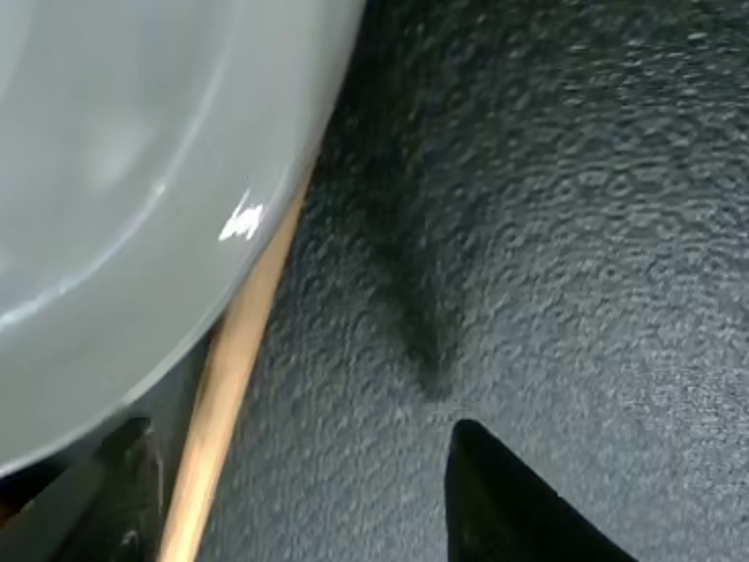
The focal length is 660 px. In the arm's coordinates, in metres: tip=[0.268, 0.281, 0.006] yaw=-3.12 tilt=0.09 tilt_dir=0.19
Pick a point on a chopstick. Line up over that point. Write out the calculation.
Chopstick: at (255, 314)
Where the gripper would land: (299, 381)
Error right in the image ~ -0.007 m
Error up in the image ~ 0.015 m
Image right, in the arm's axes = (cos(yaw), sin(yaw)) = (cos(-3.12), sin(-3.12)) = (-1.000, -0.022)
Image up, in the arm's axes = (-sin(yaw), cos(yaw)) = (0.022, -1.000)
Move = error right * image right + error up * image up = -0.007 * (-1.000, -0.022) + 0.015 * (0.022, -1.000) = (0.007, -0.015) m
Goal = tip + move = (0.268, 0.281) + (0.007, -0.015) = (0.275, 0.266) m
Length of the move = sqrt(0.007**2 + (-0.015)**2) = 0.017 m
Lined up to begin with (within 0.02 m)? 0.017 < 0.02, so yes
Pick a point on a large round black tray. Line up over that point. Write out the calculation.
Large round black tray: at (623, 151)
Where the gripper would land: (299, 381)
Error right in the image ~ 0.043 m
Error up in the image ~ 0.042 m
Image right, in the arm's axes = (cos(yaw), sin(yaw)) = (cos(-3.12), sin(-3.12)) = (-1.000, -0.022)
Image up, in the arm's axes = (-sin(yaw), cos(yaw)) = (0.022, -1.000)
Move = error right * image right + error up * image up = 0.043 * (-1.000, -0.022) + 0.042 * (0.022, -1.000) = (-0.042, -0.043) m
Goal = tip + move = (0.268, 0.281) + (-0.042, -0.043) = (0.226, 0.238) m
Length of the move = sqrt((-0.042)**2 + (-0.043)**2) = 0.060 m
Lined up to begin with (within 0.02 m)? 0.060 >= 0.02, so no
